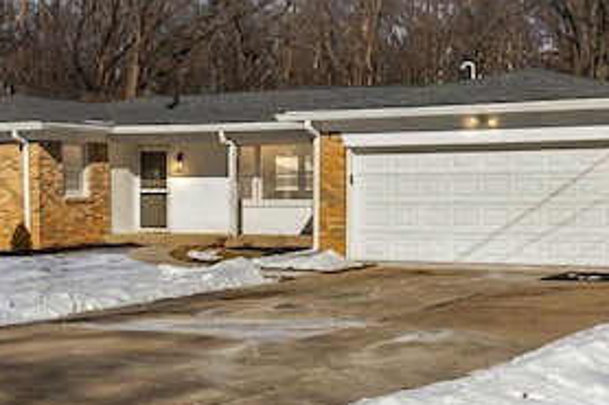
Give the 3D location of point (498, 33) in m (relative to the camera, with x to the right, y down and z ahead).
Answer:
(6.88, -6.00, 41.38)

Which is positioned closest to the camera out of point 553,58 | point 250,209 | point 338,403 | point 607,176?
point 338,403

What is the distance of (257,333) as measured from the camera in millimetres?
12060

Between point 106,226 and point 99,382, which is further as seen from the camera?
point 106,226

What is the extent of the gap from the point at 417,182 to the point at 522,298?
19.9 feet

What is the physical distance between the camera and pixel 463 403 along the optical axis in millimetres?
8267

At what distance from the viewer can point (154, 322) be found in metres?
13.1

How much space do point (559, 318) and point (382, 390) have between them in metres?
4.65

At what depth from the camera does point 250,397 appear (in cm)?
866

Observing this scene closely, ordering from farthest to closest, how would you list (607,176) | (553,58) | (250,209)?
1. (553,58)
2. (250,209)
3. (607,176)

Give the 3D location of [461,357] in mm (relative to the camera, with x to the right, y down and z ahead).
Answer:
(1386, 1377, 10403)

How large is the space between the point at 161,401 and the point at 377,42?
35.8 m

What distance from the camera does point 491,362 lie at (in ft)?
33.3

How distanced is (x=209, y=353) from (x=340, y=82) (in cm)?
3256

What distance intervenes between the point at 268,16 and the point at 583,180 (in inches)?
1060

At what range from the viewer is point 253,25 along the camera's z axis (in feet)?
145

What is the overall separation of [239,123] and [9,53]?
20208 millimetres

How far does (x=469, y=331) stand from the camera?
12033mm

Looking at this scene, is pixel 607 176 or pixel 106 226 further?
pixel 106 226

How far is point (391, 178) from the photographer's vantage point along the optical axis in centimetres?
2101

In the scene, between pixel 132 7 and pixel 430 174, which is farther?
pixel 132 7

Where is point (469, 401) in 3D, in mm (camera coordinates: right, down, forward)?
(1173, 1415, 8347)

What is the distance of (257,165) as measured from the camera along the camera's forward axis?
25.3 meters
